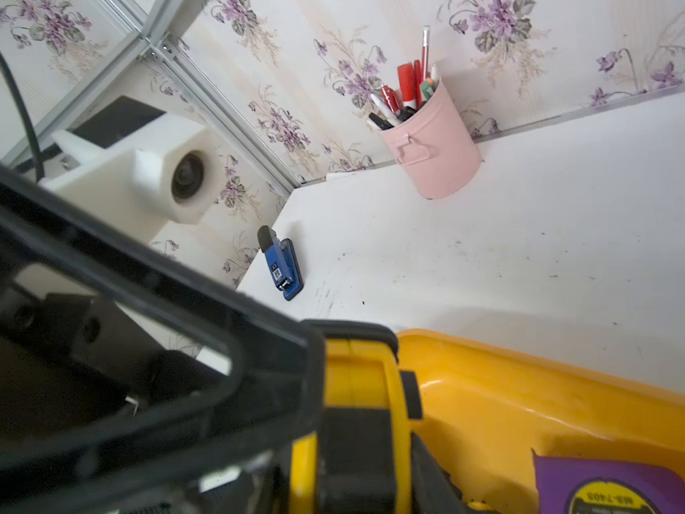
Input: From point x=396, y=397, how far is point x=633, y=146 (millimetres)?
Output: 387 mm
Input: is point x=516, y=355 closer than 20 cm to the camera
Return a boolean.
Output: False
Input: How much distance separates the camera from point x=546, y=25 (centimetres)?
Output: 37.6 cm
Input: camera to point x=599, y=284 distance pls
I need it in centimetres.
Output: 28.5 cm
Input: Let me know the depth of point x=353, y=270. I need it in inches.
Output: 19.3 in
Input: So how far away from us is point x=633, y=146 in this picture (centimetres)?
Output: 33.5 cm
